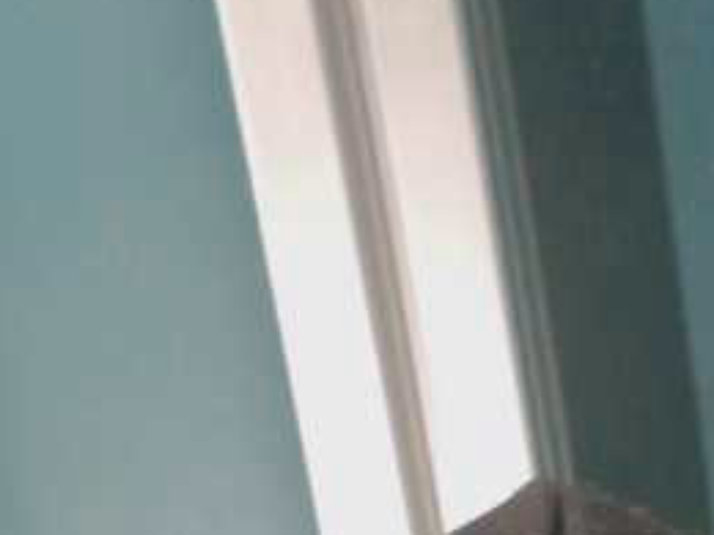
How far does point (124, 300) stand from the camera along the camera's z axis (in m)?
0.29

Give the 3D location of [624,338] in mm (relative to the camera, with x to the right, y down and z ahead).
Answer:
(41, 11, 275)

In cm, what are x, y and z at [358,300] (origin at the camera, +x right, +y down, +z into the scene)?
(0.0, 0.4, 22.3)

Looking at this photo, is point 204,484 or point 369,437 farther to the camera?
point 204,484

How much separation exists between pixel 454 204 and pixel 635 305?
6.3 centimetres

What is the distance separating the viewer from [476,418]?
0.740ft

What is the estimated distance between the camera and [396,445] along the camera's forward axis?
0.744 feet

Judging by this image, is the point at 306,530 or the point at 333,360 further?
the point at 306,530

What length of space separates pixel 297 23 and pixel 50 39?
73mm

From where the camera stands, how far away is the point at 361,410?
0.744ft

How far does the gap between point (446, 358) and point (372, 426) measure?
0.043ft

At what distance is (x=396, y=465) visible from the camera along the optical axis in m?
0.23

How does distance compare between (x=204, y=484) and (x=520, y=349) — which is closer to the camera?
(x=520, y=349)

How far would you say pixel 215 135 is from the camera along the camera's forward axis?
279 millimetres

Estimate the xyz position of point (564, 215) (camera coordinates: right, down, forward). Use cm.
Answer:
(3.1, -0.8, 27.2)

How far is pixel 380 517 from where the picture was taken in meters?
0.23

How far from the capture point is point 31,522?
0.30m

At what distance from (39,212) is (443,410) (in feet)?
0.29

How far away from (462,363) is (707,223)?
63 mm

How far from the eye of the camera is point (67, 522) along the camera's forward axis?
29.5cm
